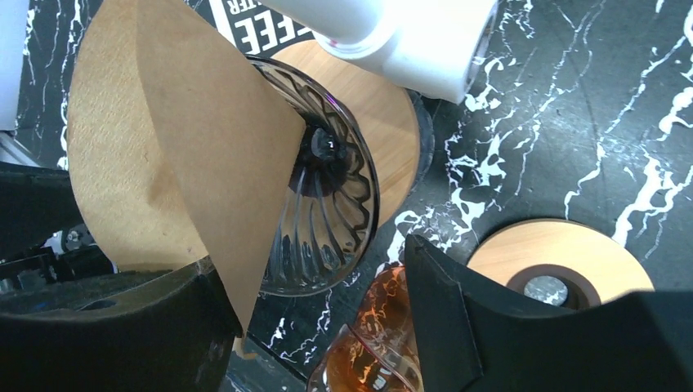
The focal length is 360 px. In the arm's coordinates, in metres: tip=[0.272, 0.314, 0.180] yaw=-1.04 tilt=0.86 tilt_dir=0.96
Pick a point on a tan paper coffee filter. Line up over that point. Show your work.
Tan paper coffee filter: pixel (186, 131)
Where the gripper would land: (344, 234)
Gap right in the picture ≈ -0.009 m
Gap up in the picture ≈ 0.042 m
Picture right, in the arm's axes = (cos(yaw), sin(yaw)) = (cos(-1.04), sin(-1.04)) = (0.506, -0.862)
Picture up, in the arm's axes = (-sin(yaw), cos(yaw)) = (0.862, 0.506)
Move = gap right × picture right + gap up × picture up = -0.009 × (0.506, -0.862) + 0.042 × (0.862, 0.506) = (0.032, 0.029) m
New position = tip + move = (0.272, 0.314) + (0.032, 0.029) = (0.304, 0.343) m
Length of the move = √(0.032² + 0.029²) = 0.043 m
Lined up before the move (within 0.02 m)? 0.043 ≥ 0.02, so no
